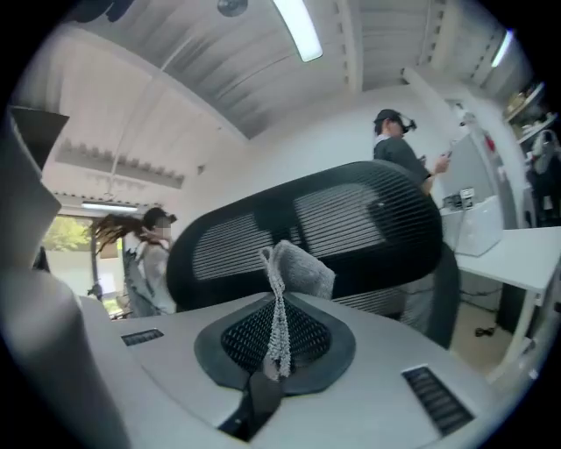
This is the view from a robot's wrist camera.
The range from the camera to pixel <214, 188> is 103.3 inches.
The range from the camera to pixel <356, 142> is 61.8 inches.
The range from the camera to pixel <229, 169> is 97.6 inches.
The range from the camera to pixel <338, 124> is 65.4 inches.
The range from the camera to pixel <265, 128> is 86.0 inches.
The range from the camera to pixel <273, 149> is 82.4 inches.
